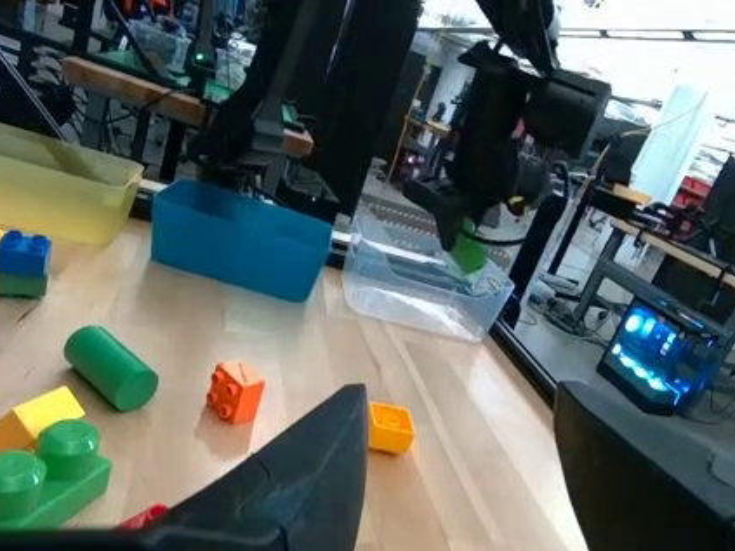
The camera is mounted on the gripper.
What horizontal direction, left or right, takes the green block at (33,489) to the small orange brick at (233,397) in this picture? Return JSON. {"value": "right"}
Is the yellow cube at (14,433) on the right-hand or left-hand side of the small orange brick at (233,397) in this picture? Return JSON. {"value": "left"}
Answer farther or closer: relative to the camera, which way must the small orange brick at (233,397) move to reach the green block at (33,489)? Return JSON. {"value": "closer"}
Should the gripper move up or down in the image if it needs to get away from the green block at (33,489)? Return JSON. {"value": "up"}
